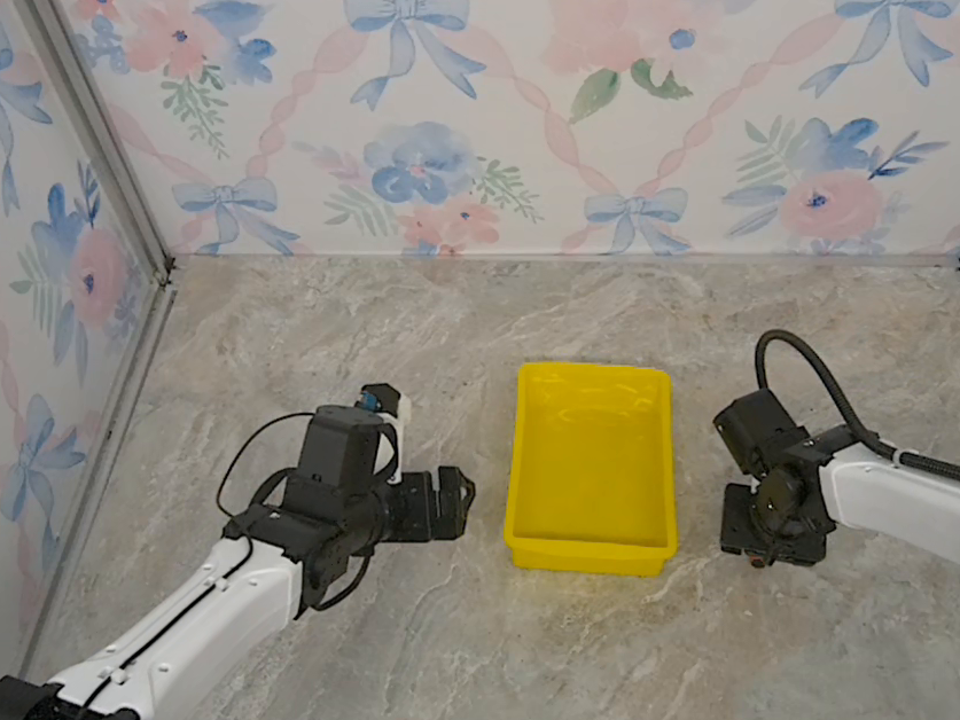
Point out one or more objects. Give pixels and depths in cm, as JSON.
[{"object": "yellow plastic bin", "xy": [591, 494], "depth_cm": 99.4}]
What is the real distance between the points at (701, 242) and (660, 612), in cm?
56.8
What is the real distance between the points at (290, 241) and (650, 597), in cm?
71.5
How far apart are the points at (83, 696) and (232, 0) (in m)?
0.78
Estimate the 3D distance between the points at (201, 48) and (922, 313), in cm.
98.4
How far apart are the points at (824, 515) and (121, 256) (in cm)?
97.0
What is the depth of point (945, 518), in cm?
57.0
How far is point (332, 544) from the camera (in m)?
0.64
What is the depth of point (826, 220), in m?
1.21
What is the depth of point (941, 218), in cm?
120.9
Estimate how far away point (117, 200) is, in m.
1.13
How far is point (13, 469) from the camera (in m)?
0.92
